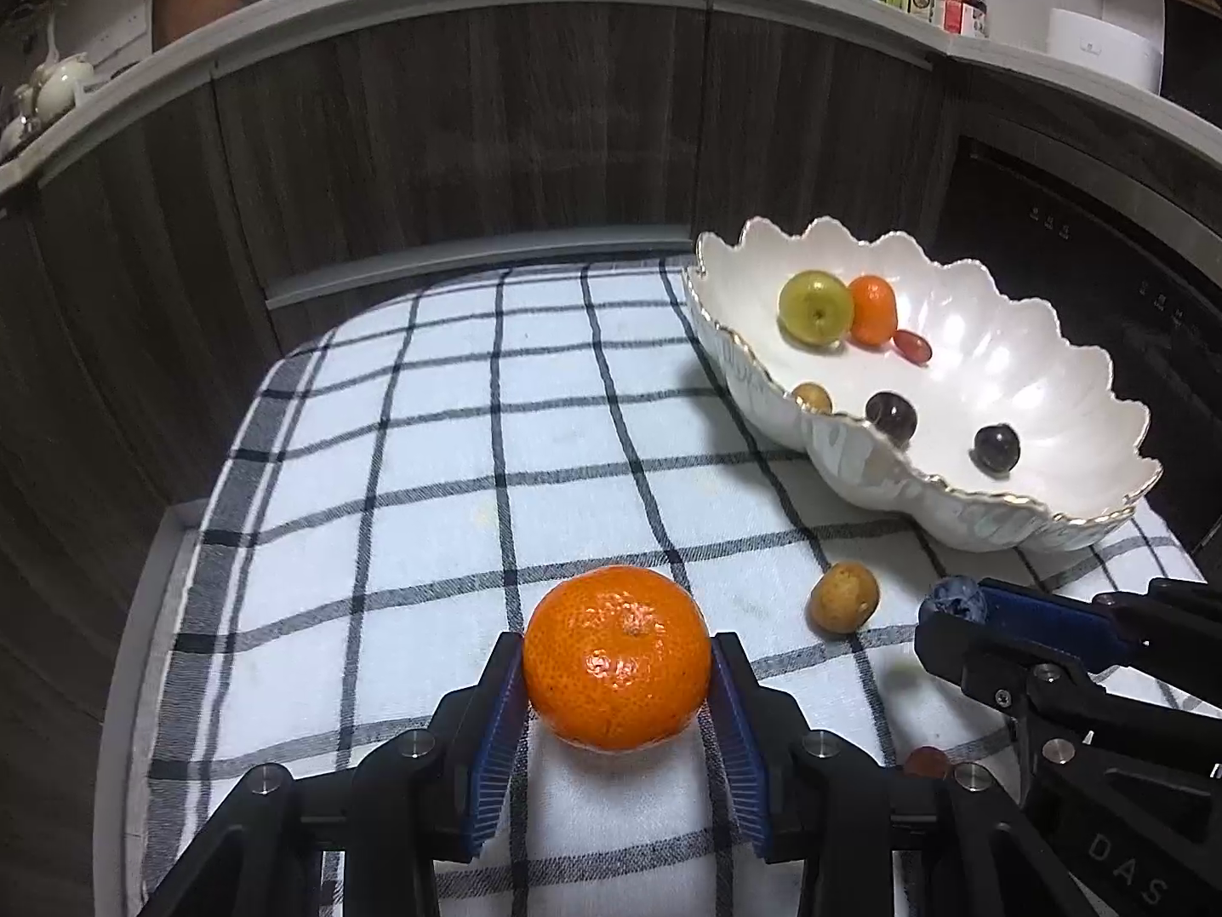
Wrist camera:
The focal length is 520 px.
A grasp on the mandarin near (615, 642) requires a jaw opening of about four centimetres.
Between the brown fruit near (842, 600) and the mandarin near (615, 642), the one more in the foreground is the mandarin.
Comparing the blueberry near (889, 411) with the white scalloped bowl near (1003, 362), the nearer to the camera is the blueberry.
Relative to the camera, the checked cloth near (483, 438) sits at a depth of twenty-four centimetres.
